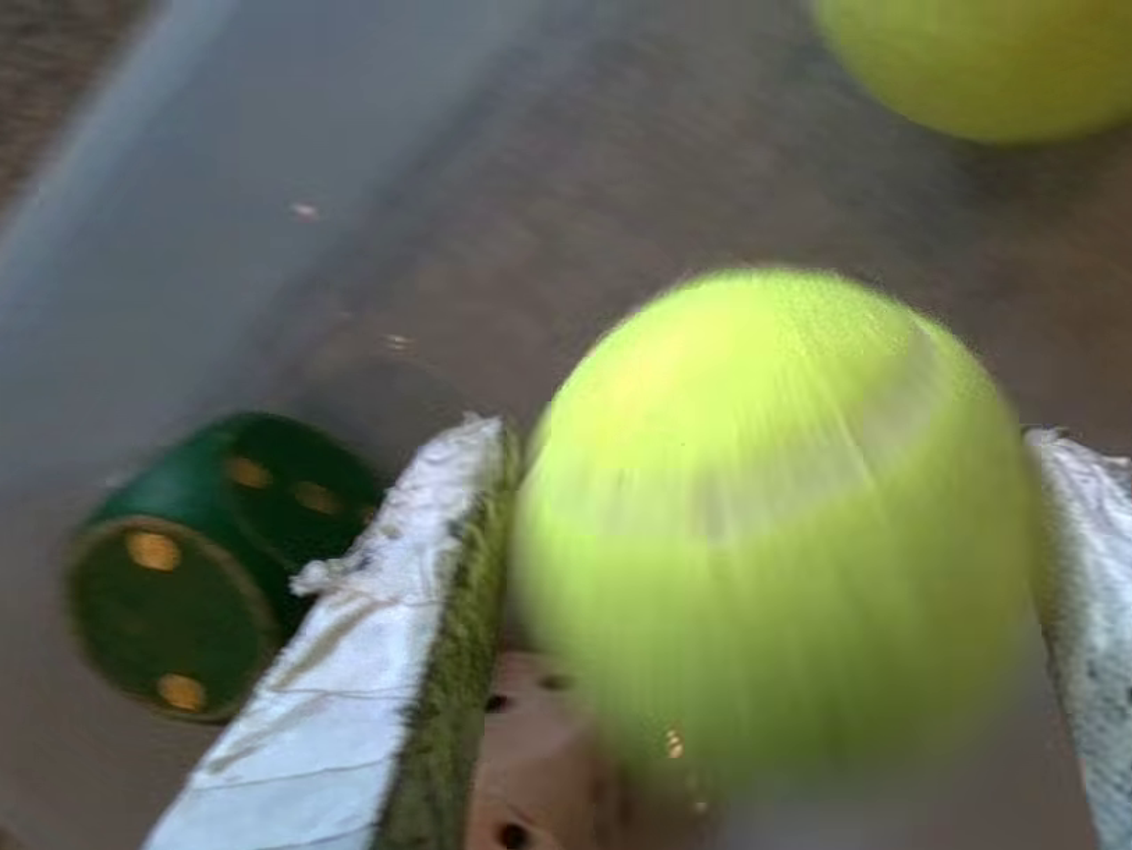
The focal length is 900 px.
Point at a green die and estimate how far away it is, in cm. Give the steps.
Pixel: (191, 559)
Opposite edges: (114, 686), (294, 419)
Span in pixels = sqrt((294 - 114)^2 + (686 - 419)^2) = 322 px
True span: about 6.6 cm
Depth = focal length * true span / span in pixels = 900 * 6.6 / 322 = 18.4 cm
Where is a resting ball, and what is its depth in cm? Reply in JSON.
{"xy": [1026, 63], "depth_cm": 13.3}
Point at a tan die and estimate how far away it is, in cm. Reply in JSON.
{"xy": [532, 794], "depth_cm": 18.9}
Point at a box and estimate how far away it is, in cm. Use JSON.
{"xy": [3, 321], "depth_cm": 23.5}
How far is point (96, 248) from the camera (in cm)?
22.5
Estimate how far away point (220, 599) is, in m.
0.18
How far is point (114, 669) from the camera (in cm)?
18.5
